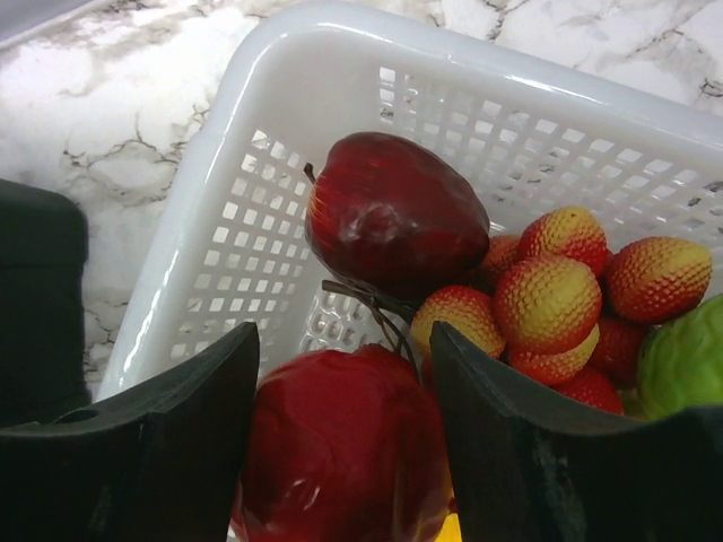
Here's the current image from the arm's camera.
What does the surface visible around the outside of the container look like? It is a white surface with a grey and brownish marble-like veined pattern.
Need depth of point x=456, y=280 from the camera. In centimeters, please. roughly 19.3 cm
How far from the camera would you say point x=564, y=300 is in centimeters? roughly 14.5 cm
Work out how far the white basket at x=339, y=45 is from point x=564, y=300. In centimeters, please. roughly 11.9 cm
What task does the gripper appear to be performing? Picking up or placing a red fruit-like item in a basket.
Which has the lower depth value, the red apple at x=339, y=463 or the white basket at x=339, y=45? the red apple
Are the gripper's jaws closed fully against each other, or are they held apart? The jaws are held apart, with a round red object between them.
